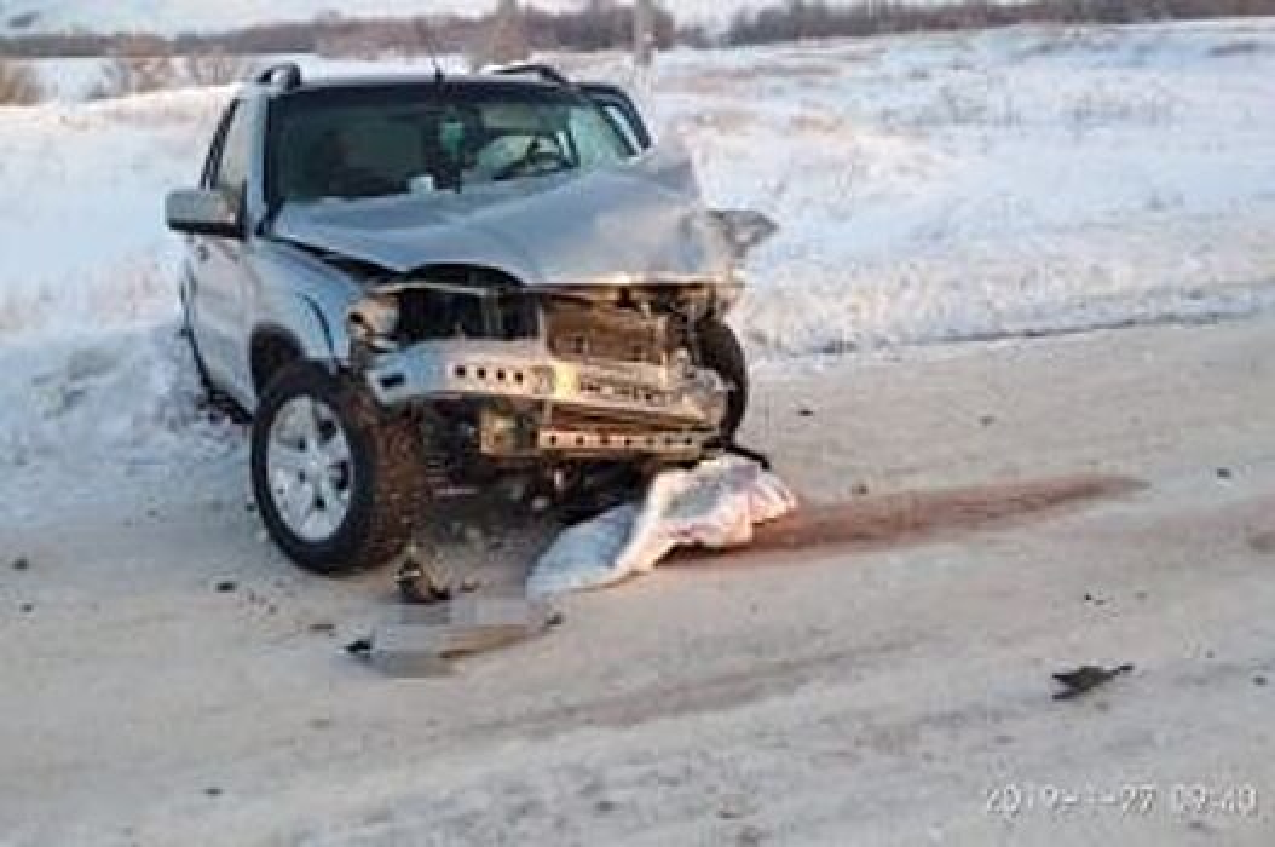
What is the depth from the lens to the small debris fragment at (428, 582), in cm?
696.1
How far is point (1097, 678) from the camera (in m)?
5.844
